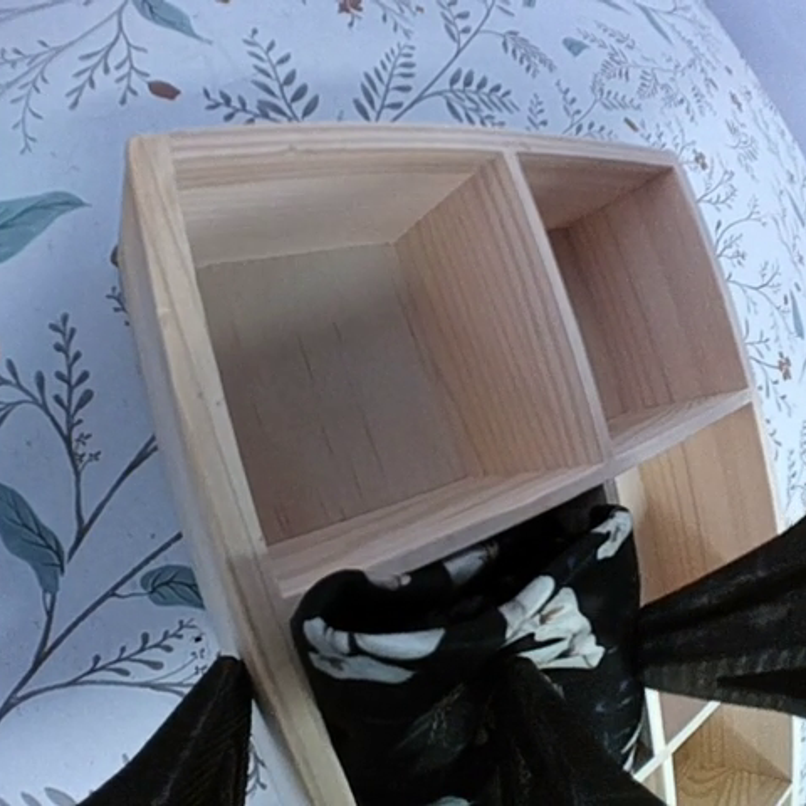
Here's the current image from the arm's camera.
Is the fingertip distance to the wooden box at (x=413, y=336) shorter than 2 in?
Nope

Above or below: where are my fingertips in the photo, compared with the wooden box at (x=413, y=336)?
Below

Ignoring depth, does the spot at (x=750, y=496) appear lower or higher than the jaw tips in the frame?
Higher

